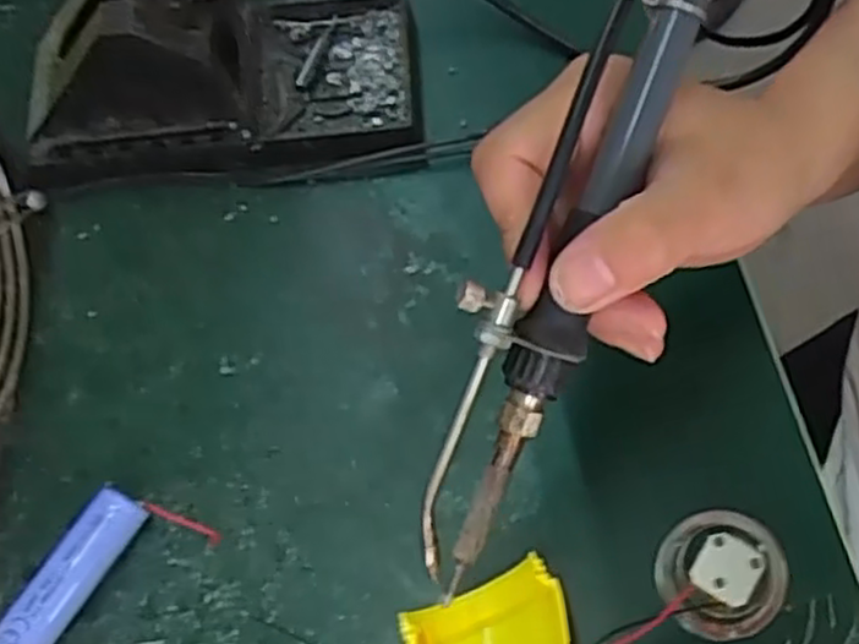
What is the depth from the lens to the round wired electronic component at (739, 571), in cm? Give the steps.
Opposite edges: (653, 575), (790, 575)
Actual size parallel to the image plane ≈ 4.7 cm
Apparent size = 790 − 653 = 137 px
Focal length ≈ 900 px
Depth = focal length × actual size / apparent size = 900 × 4.7 / 137 = 30.9 cm
